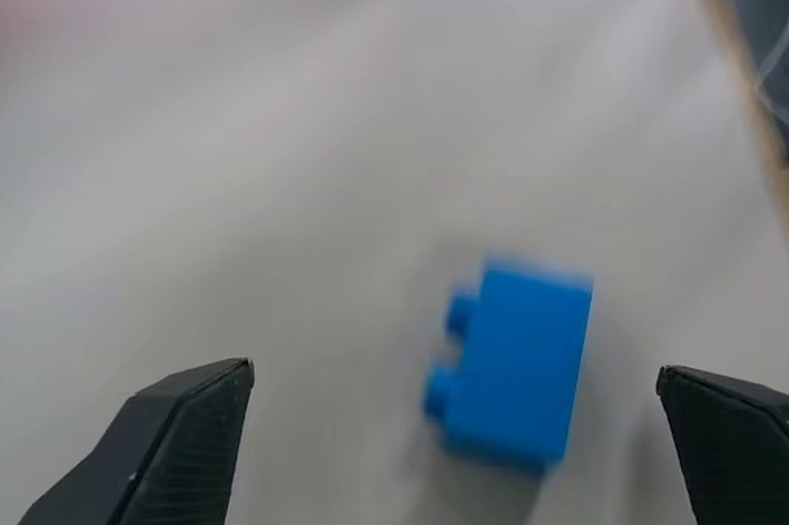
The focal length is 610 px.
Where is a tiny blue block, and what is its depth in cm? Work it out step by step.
Location: (501, 404)
Endpoints: (488, 458), (526, 266)
Apparent size = √((526 - 488)² + (458 - 266)²) = 196 px
True size ≈ 3.4 cm
Depth = focal length × true size / apparent size = 610 × 3.4 / 196 = 10.6 cm
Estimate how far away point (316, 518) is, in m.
0.10
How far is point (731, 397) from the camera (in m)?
0.08
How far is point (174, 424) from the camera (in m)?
0.07
